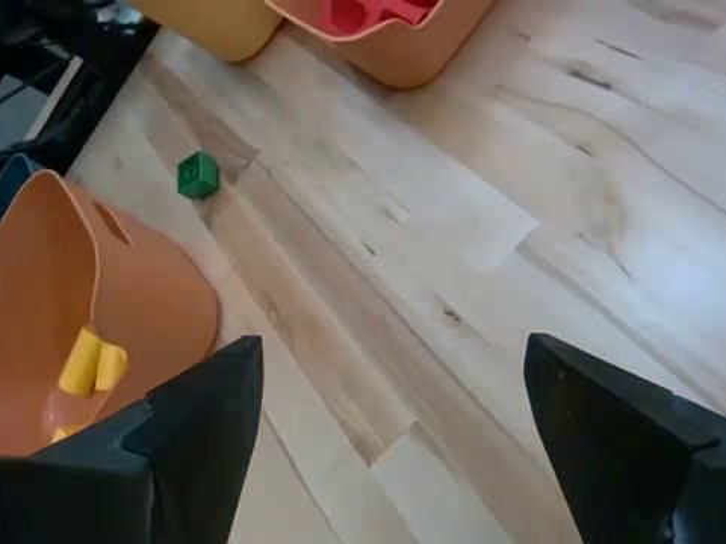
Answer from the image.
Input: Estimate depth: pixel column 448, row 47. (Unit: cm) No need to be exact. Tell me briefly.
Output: Looks like 32 cm.
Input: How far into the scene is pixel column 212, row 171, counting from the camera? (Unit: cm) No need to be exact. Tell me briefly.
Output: I'd estimate 44 cm.
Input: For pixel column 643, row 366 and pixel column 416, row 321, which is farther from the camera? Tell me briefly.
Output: The farther one is pixel column 416, row 321.
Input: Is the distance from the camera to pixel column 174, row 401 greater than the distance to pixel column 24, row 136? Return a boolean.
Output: false
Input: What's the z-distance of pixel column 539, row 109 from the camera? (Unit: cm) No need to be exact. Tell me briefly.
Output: It's roughly 30 cm from the lens.
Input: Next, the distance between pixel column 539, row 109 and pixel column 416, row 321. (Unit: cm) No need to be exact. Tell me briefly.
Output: I get 15 cm.
